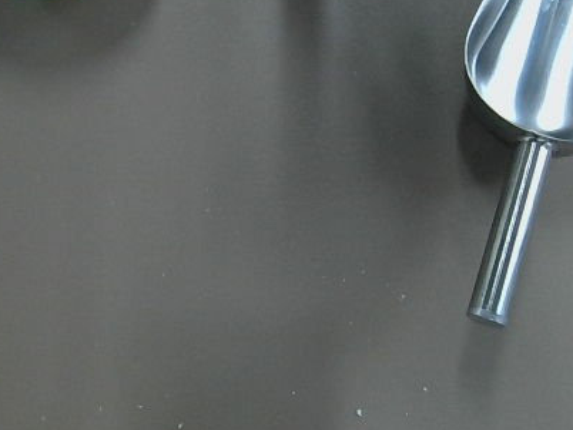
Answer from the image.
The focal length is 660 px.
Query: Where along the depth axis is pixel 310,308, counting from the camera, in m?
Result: 0.364m
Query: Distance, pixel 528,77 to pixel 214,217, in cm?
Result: 18.8cm
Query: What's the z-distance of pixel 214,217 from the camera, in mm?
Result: 379mm
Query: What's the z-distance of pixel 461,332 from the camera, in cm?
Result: 35.4cm
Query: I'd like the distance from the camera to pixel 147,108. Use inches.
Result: 15.5in
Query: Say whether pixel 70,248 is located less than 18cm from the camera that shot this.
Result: no
